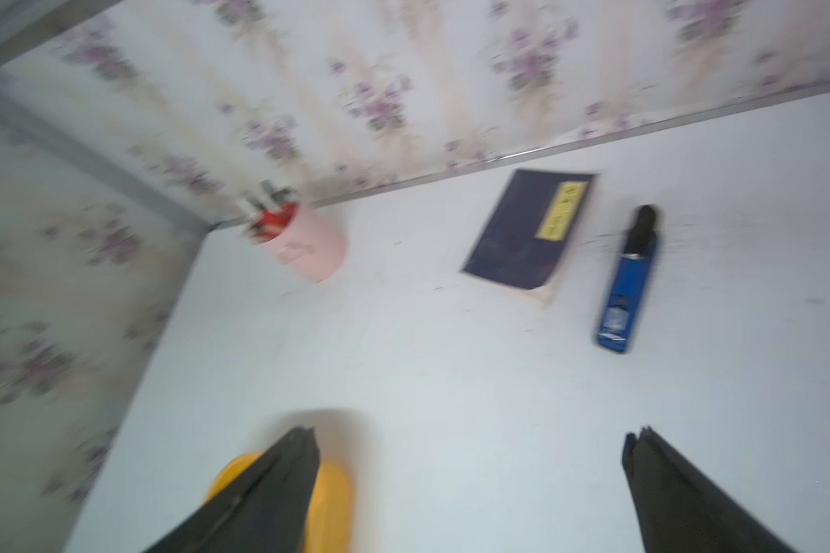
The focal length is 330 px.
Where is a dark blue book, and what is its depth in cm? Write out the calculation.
Location: (518, 253)
Opposite edges: (506, 286), (554, 172)
Size in the image = sqrt((554 - 506)^2 + (286 - 172)^2) = 124 px
Real size: about 17.6 cm
Depth = focal length * real size / size in the image = 330 * 17.6 / 124 = 46.8 cm
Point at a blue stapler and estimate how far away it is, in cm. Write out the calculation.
Location: (634, 265)
Opposite edges: (610, 349), (652, 207)
Size in the image = sqrt((652 - 610)^2 + (349 - 207)^2) = 148 px
Real size: about 15.4 cm
Depth = focal length * real size / size in the image = 330 * 15.4 / 148 = 34.3 cm
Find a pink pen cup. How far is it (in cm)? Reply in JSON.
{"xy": [308, 247], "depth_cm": 48.9}
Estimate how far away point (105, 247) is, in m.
0.596
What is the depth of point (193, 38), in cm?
44.3
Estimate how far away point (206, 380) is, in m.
0.526
